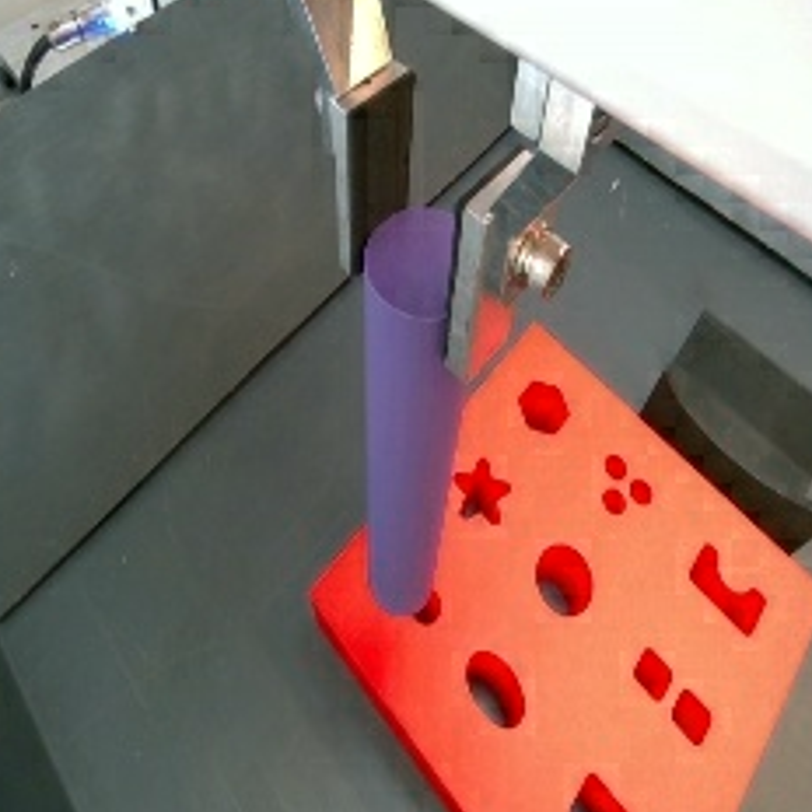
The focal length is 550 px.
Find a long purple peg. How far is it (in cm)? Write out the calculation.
Location: (404, 425)
Edge pixels: (365, 411), (460, 411)
Span in pixels = 460 - 365 = 95 px
Physical span ≈ 3.1 cm
Depth = focal length * physical span / span in pixels = 550 * 3.1 / 95 = 17.9 cm
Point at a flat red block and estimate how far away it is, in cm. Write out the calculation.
Location: (614, 670)
Edge pixels: (437, 787), (713, 489)
Span in pixels = sqrt((713 - 437)^2 + (787 - 489)^2) = 406 px
Physical span ≈ 23.1 cm
Depth = focal length * physical span / span in pixels = 550 * 23.1 / 406 = 31.3 cm
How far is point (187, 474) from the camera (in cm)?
42.3
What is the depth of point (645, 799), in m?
0.288
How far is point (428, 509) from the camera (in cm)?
21.1
